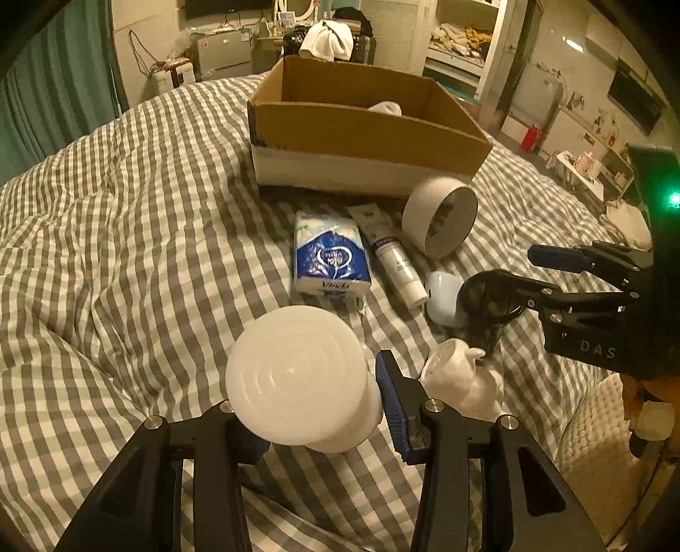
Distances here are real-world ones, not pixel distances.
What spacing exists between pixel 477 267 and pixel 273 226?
0.677ft

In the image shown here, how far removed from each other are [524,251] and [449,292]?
17.7cm

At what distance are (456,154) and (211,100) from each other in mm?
403

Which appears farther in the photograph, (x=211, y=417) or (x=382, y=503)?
(x=382, y=503)

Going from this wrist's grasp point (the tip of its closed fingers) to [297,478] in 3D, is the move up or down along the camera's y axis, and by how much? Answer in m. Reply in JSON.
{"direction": "down", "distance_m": 0.083}

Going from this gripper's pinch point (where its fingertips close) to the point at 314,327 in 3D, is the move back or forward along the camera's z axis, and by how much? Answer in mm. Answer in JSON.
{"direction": "back", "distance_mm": 69}

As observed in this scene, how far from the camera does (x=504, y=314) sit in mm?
154

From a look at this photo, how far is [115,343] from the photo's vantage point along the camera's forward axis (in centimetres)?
16.4

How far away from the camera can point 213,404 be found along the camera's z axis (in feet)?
0.481

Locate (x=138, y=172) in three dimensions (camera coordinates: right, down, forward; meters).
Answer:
(-0.257, -0.160, 0.254)

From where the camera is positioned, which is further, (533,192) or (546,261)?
(533,192)

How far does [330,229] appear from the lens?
200 millimetres

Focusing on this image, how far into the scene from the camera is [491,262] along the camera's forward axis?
0.788 ft

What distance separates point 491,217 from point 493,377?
205 millimetres

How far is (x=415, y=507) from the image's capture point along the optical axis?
0.405 feet

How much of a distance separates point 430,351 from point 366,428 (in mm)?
127

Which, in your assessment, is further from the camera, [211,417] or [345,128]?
[345,128]

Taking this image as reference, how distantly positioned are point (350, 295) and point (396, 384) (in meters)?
0.107

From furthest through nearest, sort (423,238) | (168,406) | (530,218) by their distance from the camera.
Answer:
(530,218) > (423,238) > (168,406)

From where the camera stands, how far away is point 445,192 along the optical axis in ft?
0.604

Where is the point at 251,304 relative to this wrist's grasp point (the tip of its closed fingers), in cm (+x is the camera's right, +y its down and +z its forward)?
(-5.5, -2.5, 4.7)

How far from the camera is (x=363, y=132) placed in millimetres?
178

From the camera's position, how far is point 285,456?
13.9cm

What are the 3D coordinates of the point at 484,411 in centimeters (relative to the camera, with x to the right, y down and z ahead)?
(11.0, 8.6, 14.9)

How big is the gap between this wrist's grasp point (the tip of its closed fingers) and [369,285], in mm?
71

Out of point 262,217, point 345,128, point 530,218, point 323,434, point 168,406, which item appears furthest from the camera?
point 530,218

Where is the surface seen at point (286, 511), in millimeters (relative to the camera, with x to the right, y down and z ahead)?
(-27, 136, 117)
